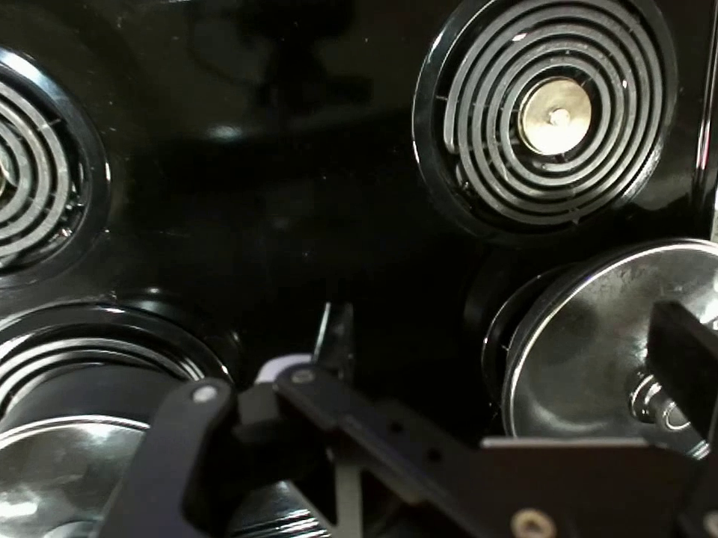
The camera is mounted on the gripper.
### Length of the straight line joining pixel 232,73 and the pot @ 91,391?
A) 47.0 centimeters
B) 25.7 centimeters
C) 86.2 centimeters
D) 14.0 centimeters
B

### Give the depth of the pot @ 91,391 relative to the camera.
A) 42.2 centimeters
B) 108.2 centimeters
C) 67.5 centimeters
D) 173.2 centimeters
A

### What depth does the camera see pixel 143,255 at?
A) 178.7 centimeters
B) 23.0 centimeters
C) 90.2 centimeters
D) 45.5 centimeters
D

